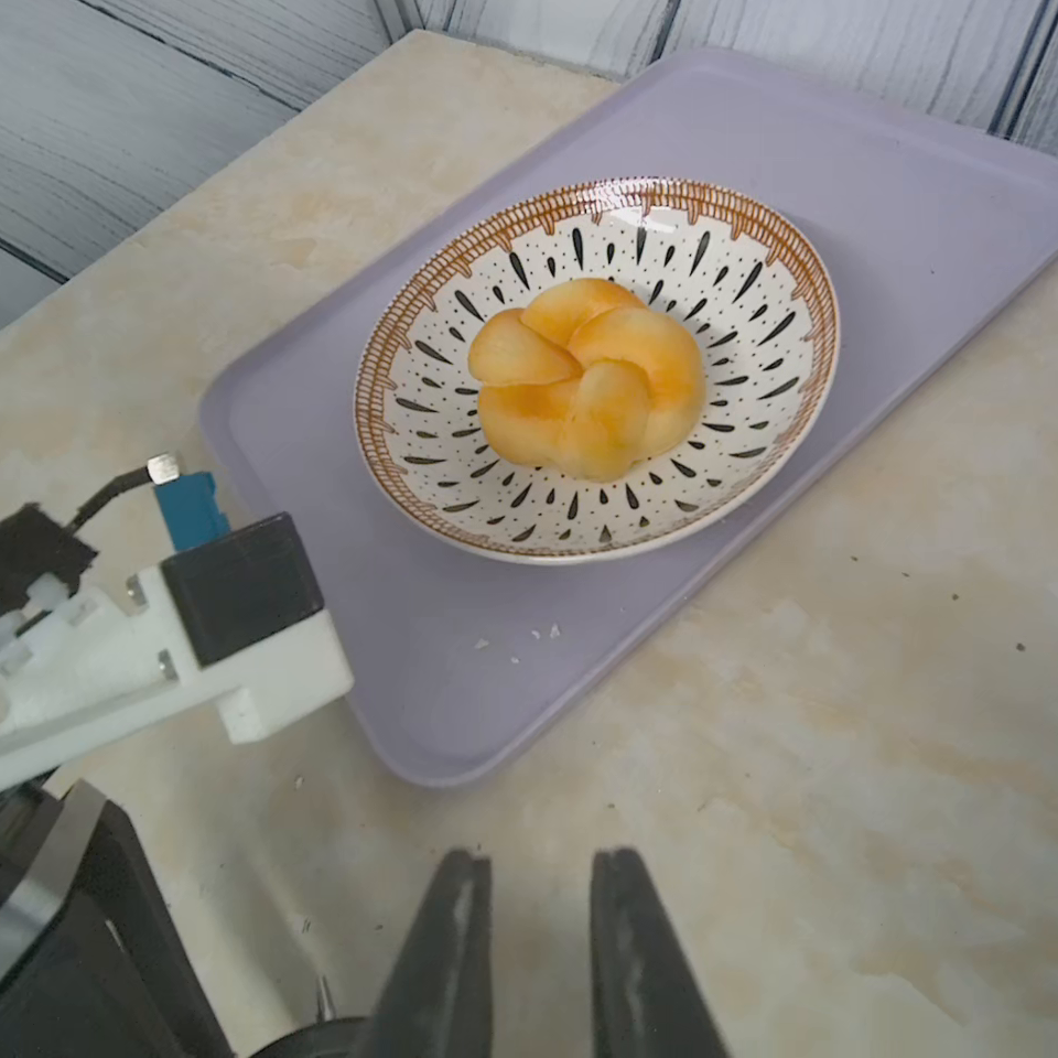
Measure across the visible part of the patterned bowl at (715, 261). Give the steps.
True span ≈ 19.2 cm
Edge pixels: (355, 411), (837, 330)
Span in pixels = √((837 − 355)² + (411 − 330)²) = 489 px
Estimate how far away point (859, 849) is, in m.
0.214
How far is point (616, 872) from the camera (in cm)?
7.9
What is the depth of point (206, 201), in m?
0.527
